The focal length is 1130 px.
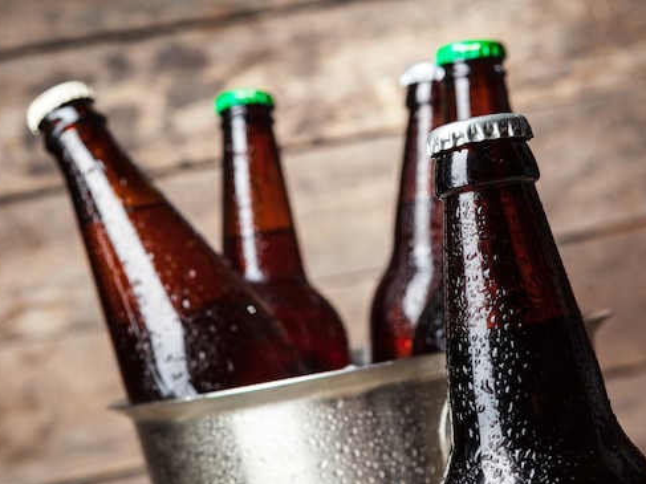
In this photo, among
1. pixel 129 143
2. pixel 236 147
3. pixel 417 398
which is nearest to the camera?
pixel 417 398

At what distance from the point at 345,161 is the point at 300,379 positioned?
640 millimetres

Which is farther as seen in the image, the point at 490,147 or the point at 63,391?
the point at 63,391

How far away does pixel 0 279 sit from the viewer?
1141 mm

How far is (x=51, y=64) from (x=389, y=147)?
14.0 inches

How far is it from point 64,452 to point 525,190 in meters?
0.82

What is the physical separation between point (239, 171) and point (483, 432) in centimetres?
35

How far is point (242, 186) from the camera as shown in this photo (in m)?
0.76

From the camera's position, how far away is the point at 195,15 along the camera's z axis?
1158 mm

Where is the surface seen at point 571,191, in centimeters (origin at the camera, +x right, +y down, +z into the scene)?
(26, -5, 118)

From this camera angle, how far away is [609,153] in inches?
46.8

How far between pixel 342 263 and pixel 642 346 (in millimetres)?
330

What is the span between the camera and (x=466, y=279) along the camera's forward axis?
453 millimetres

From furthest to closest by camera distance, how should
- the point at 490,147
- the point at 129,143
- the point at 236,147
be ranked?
the point at 129,143, the point at 236,147, the point at 490,147

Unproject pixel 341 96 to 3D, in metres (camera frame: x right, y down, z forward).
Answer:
(0.02, -0.15, 1.17)

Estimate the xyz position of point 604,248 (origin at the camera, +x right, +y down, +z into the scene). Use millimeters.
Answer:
(294, 7, 1193)

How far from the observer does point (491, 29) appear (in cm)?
118

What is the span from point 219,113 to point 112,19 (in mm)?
454

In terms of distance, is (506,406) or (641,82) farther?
(641,82)

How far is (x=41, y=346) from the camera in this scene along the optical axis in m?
1.15

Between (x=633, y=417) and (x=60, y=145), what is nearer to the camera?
(x=60, y=145)

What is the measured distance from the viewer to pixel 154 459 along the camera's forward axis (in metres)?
0.61

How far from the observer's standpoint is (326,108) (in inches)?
45.9
